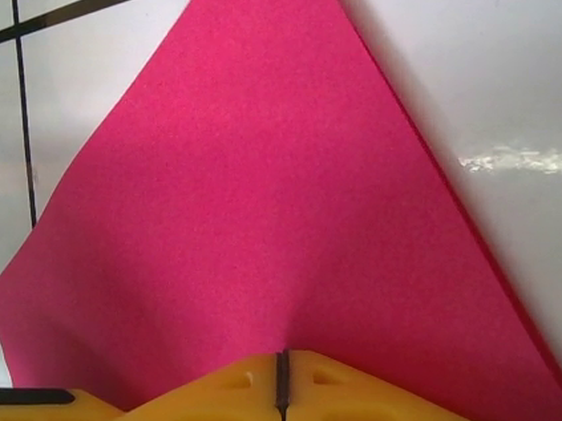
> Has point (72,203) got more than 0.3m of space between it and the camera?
No.
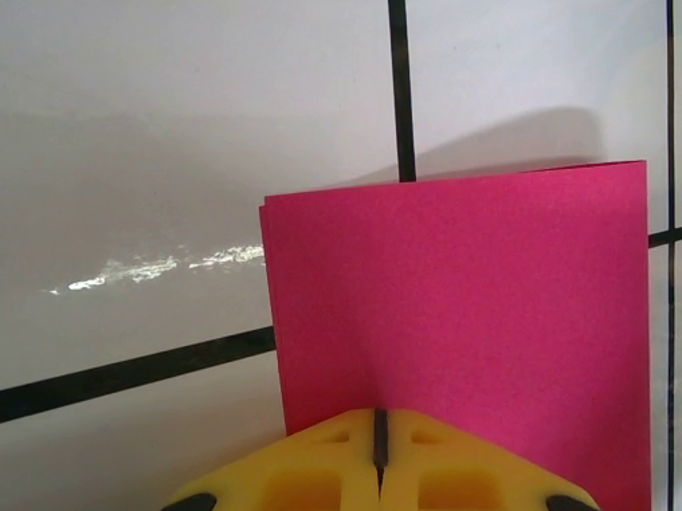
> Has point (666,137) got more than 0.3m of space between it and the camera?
No.
